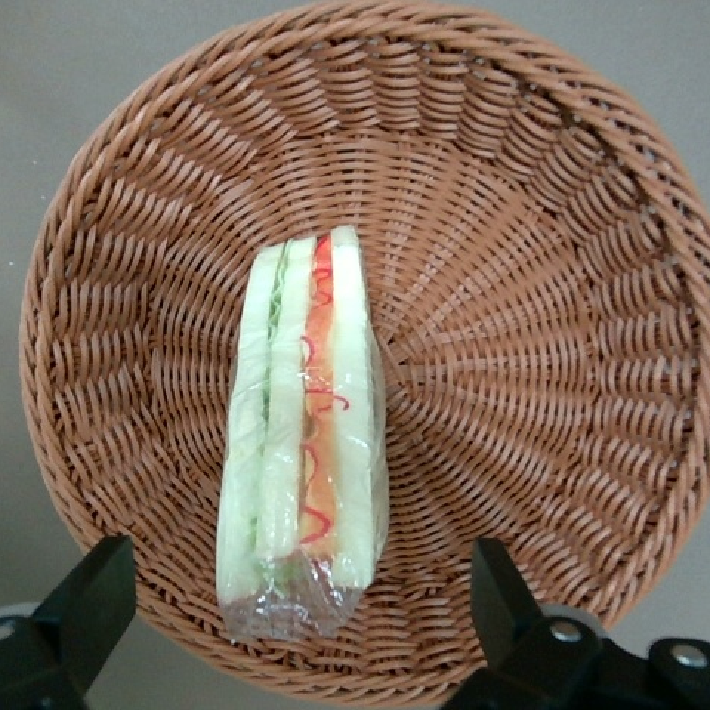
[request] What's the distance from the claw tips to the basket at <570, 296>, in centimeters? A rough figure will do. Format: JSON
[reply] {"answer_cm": 17}
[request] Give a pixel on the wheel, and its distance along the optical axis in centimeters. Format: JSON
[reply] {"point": null, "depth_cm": null}
